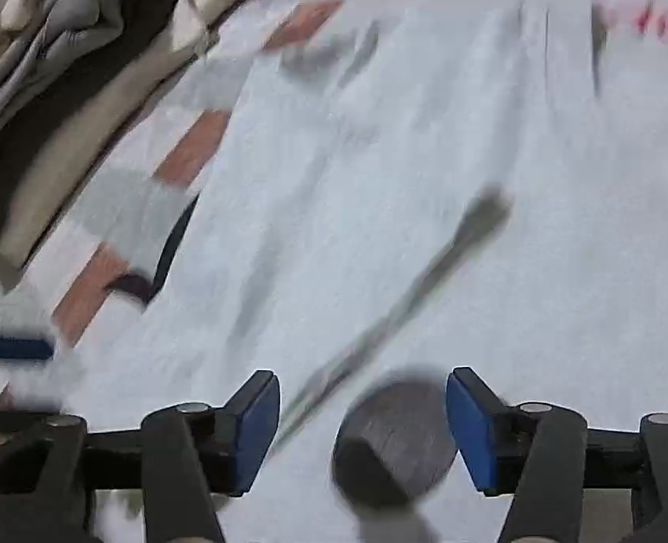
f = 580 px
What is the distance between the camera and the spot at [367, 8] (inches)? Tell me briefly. 15.7 inches.
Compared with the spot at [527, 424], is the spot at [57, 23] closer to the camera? No
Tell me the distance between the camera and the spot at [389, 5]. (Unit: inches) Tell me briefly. Roughly 15.0 inches from the viewpoint.
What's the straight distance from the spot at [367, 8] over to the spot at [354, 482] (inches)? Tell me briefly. Around 13.3 inches, point to point.
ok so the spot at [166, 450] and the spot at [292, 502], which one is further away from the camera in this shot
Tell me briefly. It's the spot at [292, 502].
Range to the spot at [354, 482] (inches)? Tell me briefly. Roughly 7.4 inches.
